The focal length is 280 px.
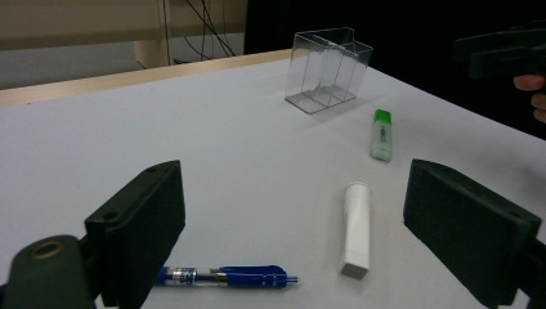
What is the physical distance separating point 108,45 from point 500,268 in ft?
9.188

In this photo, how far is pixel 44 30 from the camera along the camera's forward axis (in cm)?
128.7

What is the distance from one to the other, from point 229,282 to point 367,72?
1.768 ft

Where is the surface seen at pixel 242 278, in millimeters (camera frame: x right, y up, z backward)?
(-21, -88, -198)

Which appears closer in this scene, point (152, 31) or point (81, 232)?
point (81, 232)

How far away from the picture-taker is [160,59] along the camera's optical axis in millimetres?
1774

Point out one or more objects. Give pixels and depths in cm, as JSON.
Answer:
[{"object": "pen", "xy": [225, 277], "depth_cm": 19.8}]

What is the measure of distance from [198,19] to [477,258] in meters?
1.924

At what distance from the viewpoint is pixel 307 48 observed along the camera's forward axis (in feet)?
1.264

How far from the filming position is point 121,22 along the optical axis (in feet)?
4.805

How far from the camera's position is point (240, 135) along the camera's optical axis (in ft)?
1.154

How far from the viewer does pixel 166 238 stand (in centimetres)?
8.5

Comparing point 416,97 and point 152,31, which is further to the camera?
point 152,31

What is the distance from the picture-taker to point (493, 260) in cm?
6.2

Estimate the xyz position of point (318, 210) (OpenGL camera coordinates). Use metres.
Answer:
(0.044, -0.054, -0.271)

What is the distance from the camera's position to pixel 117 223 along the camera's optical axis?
0.204ft

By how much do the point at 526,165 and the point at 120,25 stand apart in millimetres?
1736

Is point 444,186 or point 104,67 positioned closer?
point 444,186
